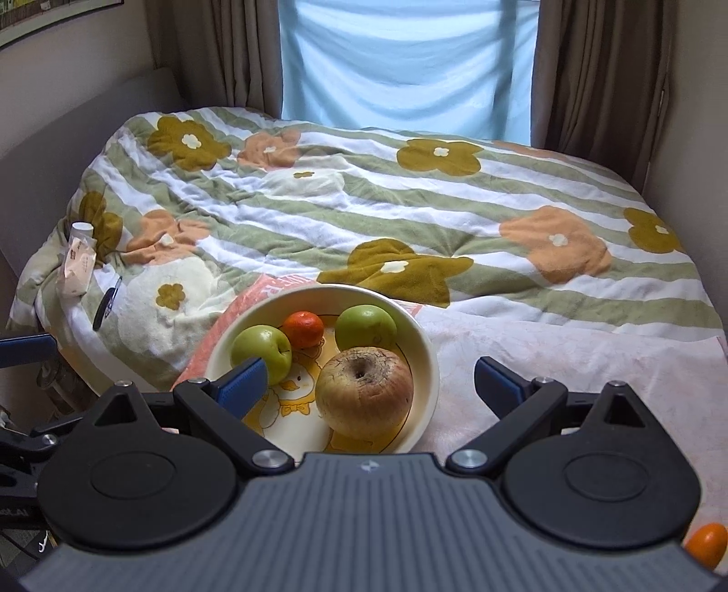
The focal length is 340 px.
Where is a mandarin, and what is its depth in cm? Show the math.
Position in the image: (303, 328)
Endpoints: (293, 313), (316, 346)
Size in pixels = sqrt((316 - 293)^2 + (346 - 313)^2) = 40 px
True size: about 3.8 cm
Distance = focal length * true size / size in pixels = 340 * 3.8 / 40 = 32.3 cm
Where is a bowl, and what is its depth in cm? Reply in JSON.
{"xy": [427, 359], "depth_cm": 28.2}
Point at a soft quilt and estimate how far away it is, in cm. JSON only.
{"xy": [409, 213], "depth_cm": 82.7}
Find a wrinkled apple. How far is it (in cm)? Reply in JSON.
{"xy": [364, 391], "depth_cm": 22.5}
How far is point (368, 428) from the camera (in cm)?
22.5
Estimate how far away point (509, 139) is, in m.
1.385
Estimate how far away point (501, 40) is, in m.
1.080
